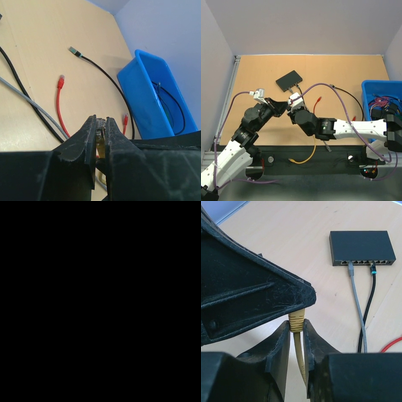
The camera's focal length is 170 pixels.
Q: The point at (x=39, y=146) closer than 70 centimetres to the lens?
[A] Yes
[B] No
A: [A]
Q: Who's farther from the camera here, the point at (x=173, y=120) or the point at (x=93, y=79)?
[A] the point at (x=93, y=79)
[B] the point at (x=173, y=120)
A: [B]
Q: What is the depth value of the point at (x=42, y=130)?
[A] 19.1 centimetres
[B] 36.1 centimetres
A: [B]
